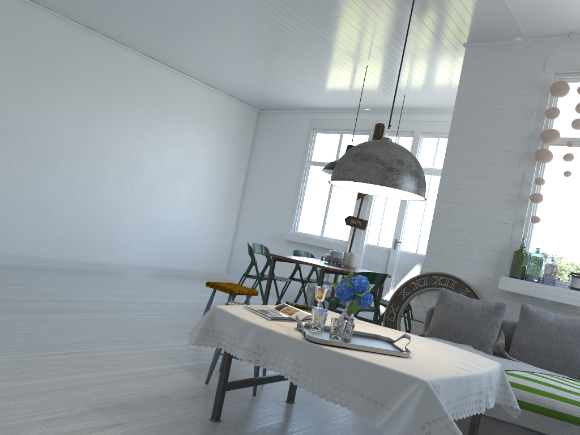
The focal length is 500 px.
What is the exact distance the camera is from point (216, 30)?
6.65 m

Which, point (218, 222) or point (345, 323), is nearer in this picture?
point (345, 323)

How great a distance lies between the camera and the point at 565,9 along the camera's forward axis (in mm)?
4499

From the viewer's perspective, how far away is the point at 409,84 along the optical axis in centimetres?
727

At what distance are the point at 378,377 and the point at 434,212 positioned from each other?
3563 mm

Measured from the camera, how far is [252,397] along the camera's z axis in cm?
366

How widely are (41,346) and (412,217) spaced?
605 cm

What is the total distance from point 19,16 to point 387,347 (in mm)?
6838

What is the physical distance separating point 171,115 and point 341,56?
143 inches

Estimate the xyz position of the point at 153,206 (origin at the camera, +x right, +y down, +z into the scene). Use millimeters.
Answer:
(-2436, -361, 8981)

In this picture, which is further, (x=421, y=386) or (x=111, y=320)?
(x=111, y=320)

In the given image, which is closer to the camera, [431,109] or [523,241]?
[523,241]

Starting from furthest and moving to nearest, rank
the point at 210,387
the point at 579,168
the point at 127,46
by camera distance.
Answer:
1. the point at 127,46
2. the point at 579,168
3. the point at 210,387

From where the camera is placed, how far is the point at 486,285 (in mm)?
5137

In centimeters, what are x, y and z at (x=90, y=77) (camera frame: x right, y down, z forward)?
(-307, -230, 774)

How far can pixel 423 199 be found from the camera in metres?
3.06

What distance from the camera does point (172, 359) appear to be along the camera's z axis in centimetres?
420

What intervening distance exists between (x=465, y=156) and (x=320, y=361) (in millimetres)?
3728

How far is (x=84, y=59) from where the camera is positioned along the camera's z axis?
7.61 metres

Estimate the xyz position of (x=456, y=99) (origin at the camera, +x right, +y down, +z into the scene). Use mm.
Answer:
(1857, -1410, 5592)

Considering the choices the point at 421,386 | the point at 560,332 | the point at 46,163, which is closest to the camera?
the point at 421,386

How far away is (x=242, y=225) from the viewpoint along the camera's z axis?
416 inches

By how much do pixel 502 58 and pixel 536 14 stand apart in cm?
69
